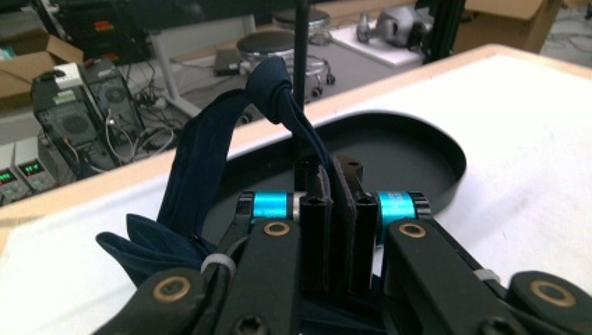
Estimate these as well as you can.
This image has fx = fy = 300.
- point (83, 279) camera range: 0.25 m
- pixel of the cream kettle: No cream kettle visible
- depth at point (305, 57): 0.26 m
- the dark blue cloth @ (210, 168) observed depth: 0.13 m
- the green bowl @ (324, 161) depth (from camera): Not found
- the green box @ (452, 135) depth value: Not in this picture
